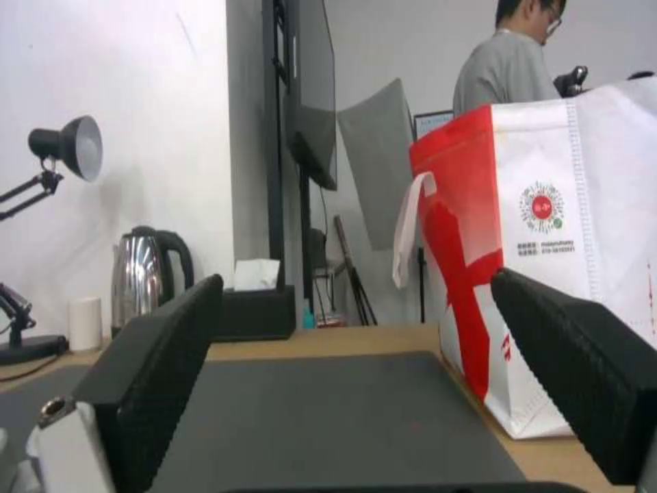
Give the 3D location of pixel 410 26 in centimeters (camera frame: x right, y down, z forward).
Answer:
(70.5, -146.4, 293.6)

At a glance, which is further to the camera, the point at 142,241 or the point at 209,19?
the point at 209,19

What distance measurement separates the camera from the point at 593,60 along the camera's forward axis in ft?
9.036

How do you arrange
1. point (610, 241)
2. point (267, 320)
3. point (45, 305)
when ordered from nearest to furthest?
point (610, 241) < point (267, 320) < point (45, 305)

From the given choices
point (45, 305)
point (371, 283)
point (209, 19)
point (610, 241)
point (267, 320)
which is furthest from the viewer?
point (371, 283)

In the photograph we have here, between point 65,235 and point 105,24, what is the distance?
1.614 ft

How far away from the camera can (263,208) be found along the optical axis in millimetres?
1186

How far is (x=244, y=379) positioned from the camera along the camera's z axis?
596mm

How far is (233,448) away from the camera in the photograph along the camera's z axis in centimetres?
39.0

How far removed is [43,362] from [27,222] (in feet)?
1.544

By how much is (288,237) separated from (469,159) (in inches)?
43.29

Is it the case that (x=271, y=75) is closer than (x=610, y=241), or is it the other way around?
(x=610, y=241)

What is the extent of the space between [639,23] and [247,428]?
378.3 centimetres

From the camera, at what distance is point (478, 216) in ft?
1.295

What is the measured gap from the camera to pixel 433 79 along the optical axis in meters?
2.891

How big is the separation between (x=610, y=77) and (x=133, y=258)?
139.43 inches

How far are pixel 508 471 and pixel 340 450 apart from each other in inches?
6.62

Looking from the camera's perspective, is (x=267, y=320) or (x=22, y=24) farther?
(x=22, y=24)

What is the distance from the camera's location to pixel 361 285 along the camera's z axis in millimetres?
3108

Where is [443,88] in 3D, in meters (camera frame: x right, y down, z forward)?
(0.971, -1.027, 2.872)

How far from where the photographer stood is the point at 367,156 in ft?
6.094

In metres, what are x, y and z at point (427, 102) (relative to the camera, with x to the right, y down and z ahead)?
(0.836, -0.945, 2.894)

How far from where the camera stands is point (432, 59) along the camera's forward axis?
9.521 ft
